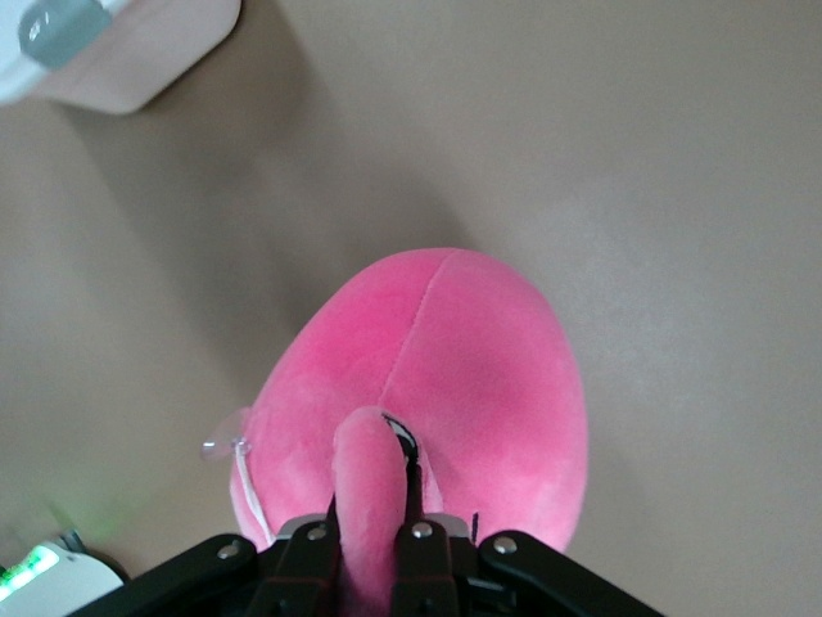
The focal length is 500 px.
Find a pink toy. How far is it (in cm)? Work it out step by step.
Position in the image: (438, 339)
Endpoints: (232, 491), (576, 367)
Size in the image = √((576 - 232)² + (491 - 367)²) = 366 px
Physical size ≈ 14.7 cm
Distance = focal length × physical size / size in the image = 500 × 14.7 / 366 = 20.1 cm
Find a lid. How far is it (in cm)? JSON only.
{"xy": [44, 32], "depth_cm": 33.9}
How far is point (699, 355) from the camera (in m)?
0.414
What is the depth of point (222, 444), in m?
0.524
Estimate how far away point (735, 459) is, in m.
0.417
